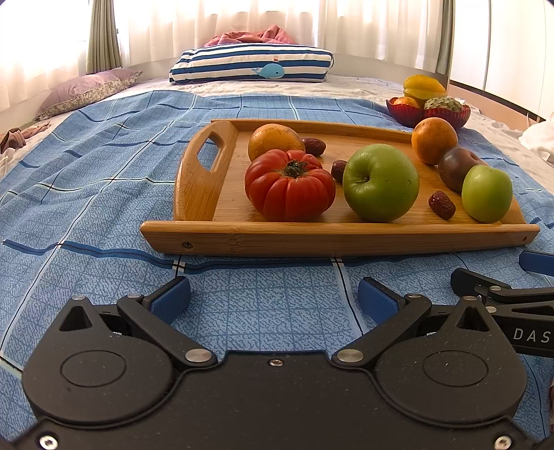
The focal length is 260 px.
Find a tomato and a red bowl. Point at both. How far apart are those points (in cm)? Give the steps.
Tomato: at (287, 186), depth ≈ 16.8 cm
Red bowl: at (407, 114), depth ≈ 48.7 cm
Gap in the image plane ≈ 35.1 cm
Depth gap = 48.7 − 16.8 = 31.9 cm
Straight-line distance = √(gap in the image plane² + depth gap²) = √(35.1² + 31.9²) = 47.4 cm
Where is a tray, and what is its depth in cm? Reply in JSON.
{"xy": [212, 196], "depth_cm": 20.9}
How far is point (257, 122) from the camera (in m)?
0.355
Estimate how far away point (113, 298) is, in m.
0.126
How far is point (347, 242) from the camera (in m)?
0.162
